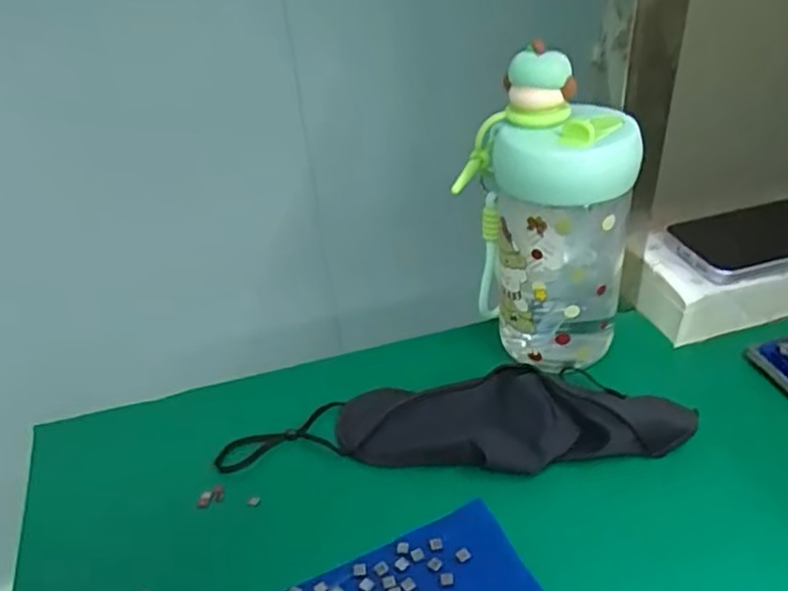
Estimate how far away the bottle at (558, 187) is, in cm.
42.3
